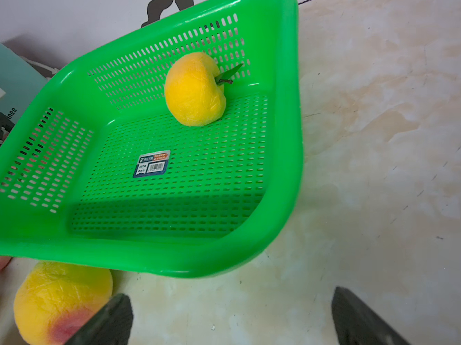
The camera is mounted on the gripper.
Question: A card covers exactly one half of the image, left or right. Which half must it be if the part of the green basket @ x=57, y=203 is showing?
Answer: right

Question: From the middle of the image, which direction, right or left, should a sideways sweep go so that it reaches the border having never met the green basket @ x=57, y=203?
Answer: right

